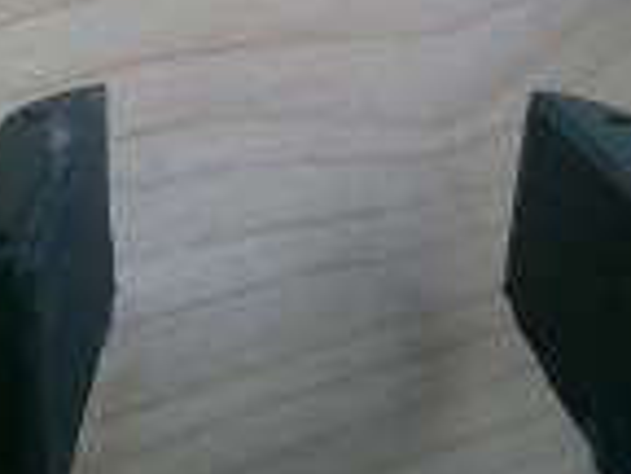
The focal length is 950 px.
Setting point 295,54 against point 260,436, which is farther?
point 295,54

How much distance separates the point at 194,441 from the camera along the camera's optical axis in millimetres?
115

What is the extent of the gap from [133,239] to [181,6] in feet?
0.127

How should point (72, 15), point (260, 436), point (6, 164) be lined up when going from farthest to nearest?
point (72, 15) > point (260, 436) > point (6, 164)

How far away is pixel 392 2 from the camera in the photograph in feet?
0.476

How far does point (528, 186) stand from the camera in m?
0.100

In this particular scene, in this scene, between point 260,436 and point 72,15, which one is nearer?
point 260,436

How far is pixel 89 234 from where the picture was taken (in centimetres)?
9.0

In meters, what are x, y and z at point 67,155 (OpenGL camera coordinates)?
(-0.022, 0.007, -0.084)

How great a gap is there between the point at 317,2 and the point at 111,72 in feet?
0.110

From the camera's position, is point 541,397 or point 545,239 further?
point 541,397

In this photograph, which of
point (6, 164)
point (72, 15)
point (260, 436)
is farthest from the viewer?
point (72, 15)

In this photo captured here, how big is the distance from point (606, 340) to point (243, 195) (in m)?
0.057

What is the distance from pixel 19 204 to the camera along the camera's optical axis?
7.6cm

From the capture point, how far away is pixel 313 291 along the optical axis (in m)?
0.124

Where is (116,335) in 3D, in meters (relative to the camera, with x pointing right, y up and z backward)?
(-0.025, -0.012, -0.119)

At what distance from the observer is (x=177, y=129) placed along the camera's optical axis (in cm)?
13.2

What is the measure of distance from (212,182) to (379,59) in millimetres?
32

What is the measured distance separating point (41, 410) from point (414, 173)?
0.238 ft

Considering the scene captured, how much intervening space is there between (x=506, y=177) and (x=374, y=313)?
2.8 cm

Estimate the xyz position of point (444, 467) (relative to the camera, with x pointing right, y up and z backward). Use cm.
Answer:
(1.5, -2.7, -11.7)

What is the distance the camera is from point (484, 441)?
119 mm

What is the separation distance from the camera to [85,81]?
133mm
